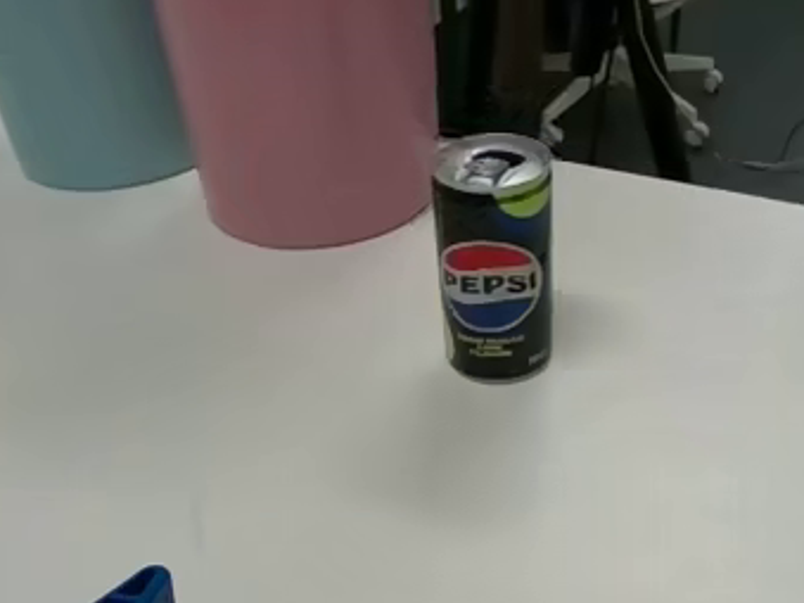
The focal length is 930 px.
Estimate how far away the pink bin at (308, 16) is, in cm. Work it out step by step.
True size ≈ 14.4 cm
Opposite edges: (161, 26), (431, 9)
Size in pixels = √((431 - 161)² + (26 - 9)²) = 271 px
Depth = focal length · true size / size in pixels = 930 · 14.4 / 271 = 49.4 cm
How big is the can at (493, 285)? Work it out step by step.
True size ≈ 11.3 cm
Opposite edges: (493, 134), (493, 381)
Size in pixels = 381 - 134 = 247 px
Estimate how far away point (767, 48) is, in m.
3.230
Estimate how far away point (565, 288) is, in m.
0.501
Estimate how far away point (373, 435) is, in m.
0.408
